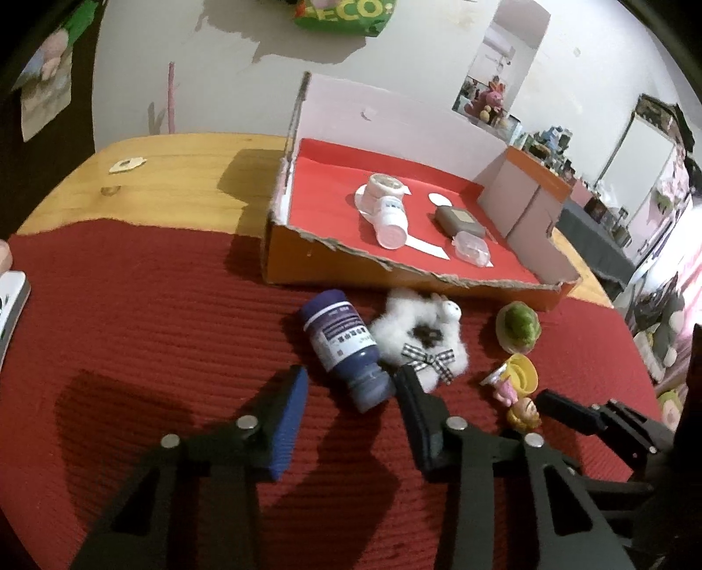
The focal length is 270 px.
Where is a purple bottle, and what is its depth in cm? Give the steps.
Pixel: (345, 347)
Edges: (315, 296), (378, 403)
Apparent size = √((378 − 315)² + (403 − 296)²) = 124 px
Actual size ≈ 5.7 cm
Distance = focal length × actual size ÷ apparent size = 270 × 5.7 ÷ 124 = 12.4 cm
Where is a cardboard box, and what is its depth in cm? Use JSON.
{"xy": [349, 131], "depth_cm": 26.1}
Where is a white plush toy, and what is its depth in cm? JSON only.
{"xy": [417, 331], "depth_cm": 14.5}
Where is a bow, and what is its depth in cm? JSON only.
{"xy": [420, 357], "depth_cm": 13.2}
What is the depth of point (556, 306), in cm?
24.1
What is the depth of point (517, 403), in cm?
13.2
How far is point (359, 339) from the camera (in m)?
0.119
